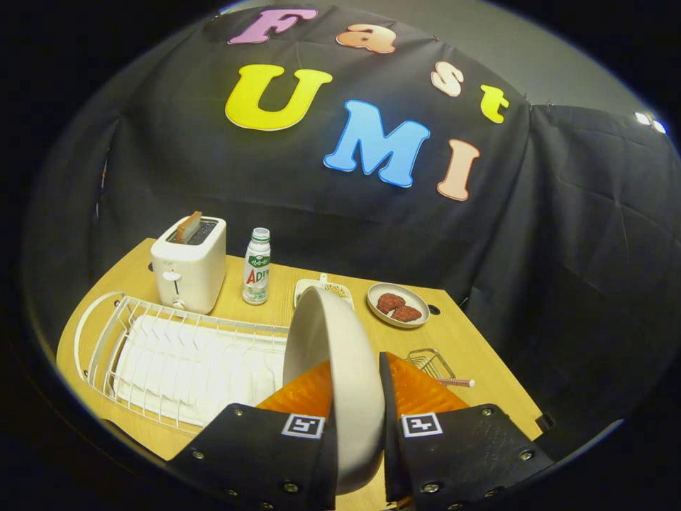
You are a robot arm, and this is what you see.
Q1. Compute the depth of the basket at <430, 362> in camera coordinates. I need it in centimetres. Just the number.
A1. 44.4

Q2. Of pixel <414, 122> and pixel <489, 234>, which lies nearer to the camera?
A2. pixel <414, 122>

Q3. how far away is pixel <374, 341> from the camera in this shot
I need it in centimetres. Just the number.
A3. 50.0

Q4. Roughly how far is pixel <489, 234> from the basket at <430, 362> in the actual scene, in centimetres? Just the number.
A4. 85.6

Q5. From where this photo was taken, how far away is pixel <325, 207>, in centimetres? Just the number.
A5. 79.6

